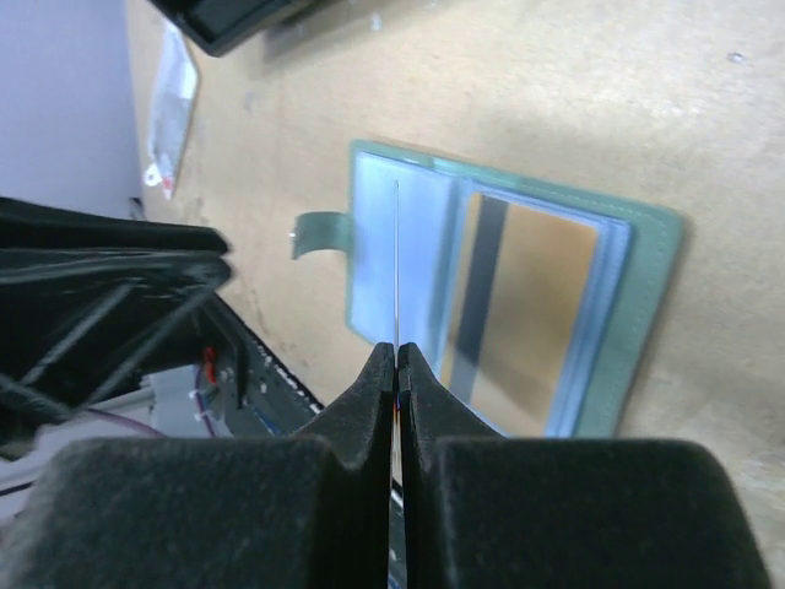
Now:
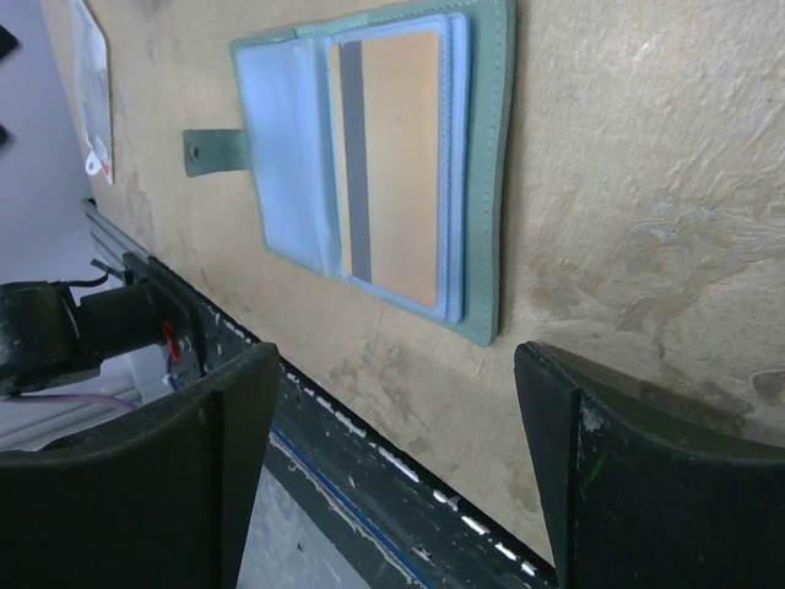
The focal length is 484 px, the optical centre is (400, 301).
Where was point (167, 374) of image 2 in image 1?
[194, 390]
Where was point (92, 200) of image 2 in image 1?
[138, 200]
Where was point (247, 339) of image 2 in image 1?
[299, 391]
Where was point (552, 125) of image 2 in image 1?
[695, 339]
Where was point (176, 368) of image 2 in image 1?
[204, 386]
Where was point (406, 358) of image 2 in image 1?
hidden
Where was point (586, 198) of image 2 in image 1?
[717, 409]
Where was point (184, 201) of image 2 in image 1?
[254, 246]
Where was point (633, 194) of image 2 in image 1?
[767, 424]
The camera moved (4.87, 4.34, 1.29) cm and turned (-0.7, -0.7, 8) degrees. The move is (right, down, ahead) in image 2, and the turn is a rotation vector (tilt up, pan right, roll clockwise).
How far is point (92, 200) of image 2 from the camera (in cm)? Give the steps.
In image 1: (138, 200)
Lens distortion: small
Corrected for the turn = (138, 200) rotated by (0.7, 0.7, -8) degrees = (133, 231)
Shift in x = 133 − 92 = 41 px
Pixels from centre = 133 − 400 = -267 px
Depth = (focal length × move right − pixels from centre × move ahead) / shift = (484 × 4.87 − (-267) × 1.29) / 41 = (2357.08 − (-344.43)) / 41 = 2701.51 / 41 = 65.9 cm
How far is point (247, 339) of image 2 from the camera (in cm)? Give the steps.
In image 1: (299, 391)
Lens distortion: small
Corrected for the turn = (299, 391) rotated by (0.7, 0.7, -8) degrees = (318, 397)
Shift in x = 318 − 247 = 71 px
Pixels from centre = 318 − 400 = -82 px
Depth = (focal length × move right − pixels from centre × move ahead) / shift = (484 × 4.87 − (-82) × 1.29) / 71 = (2357.08 − (-105.78)) / 71 = 2462.86 / 71 = 34.7 cm
